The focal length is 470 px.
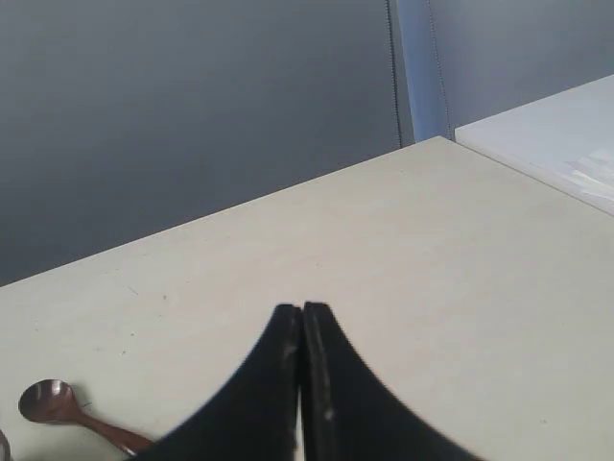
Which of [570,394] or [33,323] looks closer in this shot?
[570,394]

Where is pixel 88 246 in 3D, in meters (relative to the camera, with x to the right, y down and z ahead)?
(-0.423, 0.070, 0.929)

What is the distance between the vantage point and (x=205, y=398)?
15.10 inches

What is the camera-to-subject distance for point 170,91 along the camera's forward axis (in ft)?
2.868

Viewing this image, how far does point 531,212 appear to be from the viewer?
0.493 metres

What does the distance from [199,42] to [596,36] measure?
0.847m

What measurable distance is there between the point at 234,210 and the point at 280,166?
34.2cm

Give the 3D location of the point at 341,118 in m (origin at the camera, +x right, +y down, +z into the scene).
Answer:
(0.075, -0.196, 1.010)

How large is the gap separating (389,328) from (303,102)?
65.9 cm

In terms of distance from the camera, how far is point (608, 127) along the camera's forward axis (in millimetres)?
606

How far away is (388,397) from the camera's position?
7.7 cm

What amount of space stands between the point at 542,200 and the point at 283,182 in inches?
23.62

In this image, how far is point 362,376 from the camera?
8.3cm

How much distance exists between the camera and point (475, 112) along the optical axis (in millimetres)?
1033

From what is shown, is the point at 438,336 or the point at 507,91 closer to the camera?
the point at 438,336

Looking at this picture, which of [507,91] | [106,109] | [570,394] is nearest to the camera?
[570,394]

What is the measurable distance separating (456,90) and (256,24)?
1.437ft

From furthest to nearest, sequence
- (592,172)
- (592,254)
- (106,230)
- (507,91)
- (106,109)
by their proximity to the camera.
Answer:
(507,91) → (106,230) → (106,109) → (592,172) → (592,254)

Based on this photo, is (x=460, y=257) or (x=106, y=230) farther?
(x=106, y=230)

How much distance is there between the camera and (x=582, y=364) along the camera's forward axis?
0.324 m

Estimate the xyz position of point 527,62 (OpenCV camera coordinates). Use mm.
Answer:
(468, -312, 1010)

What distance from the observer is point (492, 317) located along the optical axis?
1.250 ft

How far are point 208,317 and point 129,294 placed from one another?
132 mm
